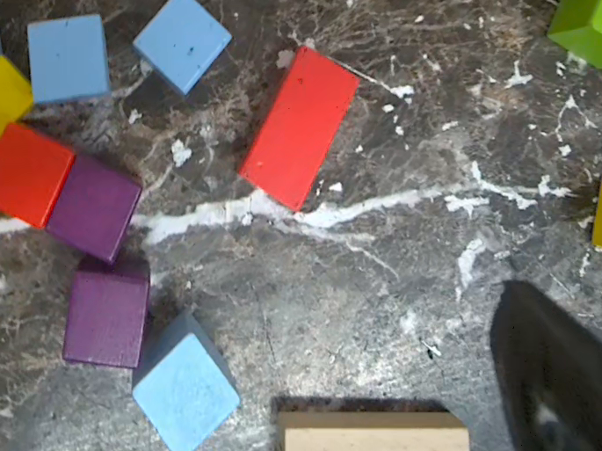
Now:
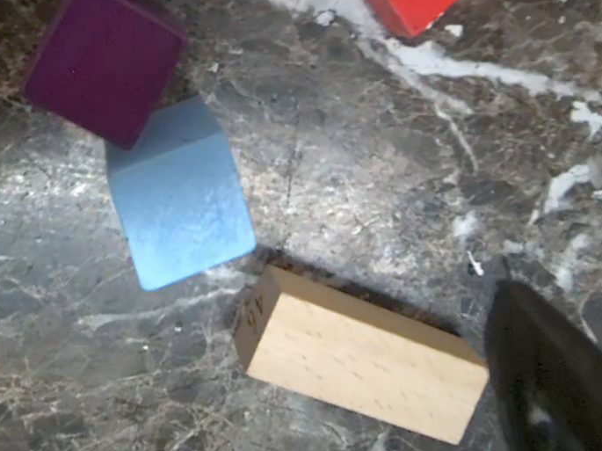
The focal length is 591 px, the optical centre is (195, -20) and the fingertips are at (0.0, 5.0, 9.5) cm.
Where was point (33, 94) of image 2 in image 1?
[74, 359]
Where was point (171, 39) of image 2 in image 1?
[139, 287]
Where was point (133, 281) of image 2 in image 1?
out of view
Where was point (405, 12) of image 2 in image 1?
[286, 198]
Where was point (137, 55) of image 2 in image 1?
[125, 308]
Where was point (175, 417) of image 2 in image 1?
out of view
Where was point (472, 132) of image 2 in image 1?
[382, 251]
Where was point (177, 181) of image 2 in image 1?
[173, 376]
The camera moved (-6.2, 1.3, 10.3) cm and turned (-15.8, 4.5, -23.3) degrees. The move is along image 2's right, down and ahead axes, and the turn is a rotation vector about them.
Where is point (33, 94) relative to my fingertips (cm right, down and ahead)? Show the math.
Same point in image 1: (74, 359)
Lens distortion: small, but non-square pixels can throw off triangulation
Depth ≈ 13.1 cm
Right of the camera = (x - centre x) · depth / focal length = (33 - 195) · 13.1 / 591 = -3.6 cm
Down from the camera = (y - centre y) · depth / focal length = (94 - (-20)) · 13.1 / 591 = 2.5 cm
Offset = (right, down, depth) - fingertips = (-3.6, 2.5, 13.1) - (0.0, 5.0, 9.5) = (-3.6, -2.5, 3.6) cm
Is that point where the fingertips would close? no
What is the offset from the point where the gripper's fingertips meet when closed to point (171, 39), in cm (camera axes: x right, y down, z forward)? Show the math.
Same point in image 1: (139, 287)
Lens distortion: small
Corrected for the turn = (139, 287) rotated by (15.8, -4.5, 23.3) degrees = (22, 58)
Shift in x = 22 - 171 = -149 px
Pixels from centre = 22 - 195 = -173 px
Depth = (focal length · move right - pixels from centre · move ahead) / shift = (591 · (-6.2) - (-173) · 10.3) / (-149) = (-3664.2 - (-1781.9)) / (-149) = -1882.3 / (-149) = 12.6 cm
Right of the camera = (x - centre x) · depth / focal length = (171 - 195) · 12.6 / 591 = -0.5 cm
Down from the camera = (y - centre y) · depth / focal length = (39 - (-20)) · 12.6 / 591 = 1.3 cm
Offset = (right, down, depth) - fingertips = (-0.5, 1.3, 12.6) - (0.0, 5.0, 9.5) = (-0.5, -3.7, 3.1) cm
Is that point where the fingertips would close? no
